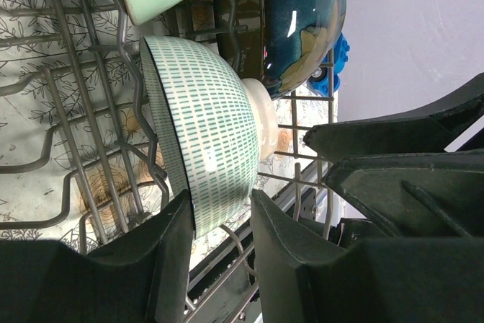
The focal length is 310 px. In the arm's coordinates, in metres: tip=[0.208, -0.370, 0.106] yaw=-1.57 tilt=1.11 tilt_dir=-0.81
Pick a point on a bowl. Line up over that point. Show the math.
Bowl: pixel (214, 121)
Spot straight below the gripper: (223, 192)
Error right in the image ≈ -0.011 m
Error up in the image ≈ 0.036 m
Image right, in the arm's axes = (cos(yaw), sin(yaw)) = (cos(-1.57), sin(-1.57)) = (0.001, -1.000)
Image up, in the arm's axes = (-sin(yaw), cos(yaw)) = (1.000, 0.001)
Move = error right × image right + error up × image up = -0.011 × (0.001, -1.000) + 0.036 × (1.000, 0.001) = (0.036, 0.011) m
Goal = tip + move = (0.208, -0.370) + (0.036, 0.011) = (0.244, -0.359) m
Distance to move = √(0.036² + 0.011²) = 0.038 m
Lined up before the move (within 0.02 m)? 0.038 ≥ 0.02, so no
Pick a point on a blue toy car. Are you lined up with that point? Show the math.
Blue toy car: pixel (319, 81)
Spot straight below the gripper: (223, 192)
Error right in the image ≈ 0.332 m
Error up in the image ≈ 0.059 m
Image right, in the arm's axes = (cos(yaw), sin(yaw)) = (cos(-1.57), sin(-1.57)) = (0.001, -1.000)
Image up, in the arm's axes = (-sin(yaw), cos(yaw)) = (1.000, 0.001)
Move = error right × image right + error up × image up = 0.332 × (0.001, -1.000) + 0.059 × (1.000, 0.001) = (0.059, -0.332) m
Goal = tip + move = (0.208, -0.370) + (0.059, -0.332) = (0.267, -0.702) m
Distance to move = √(0.059² + (-0.332)²) = 0.337 m
Lined up (within 0.02 m)? 0.337 ≥ 0.02, so no
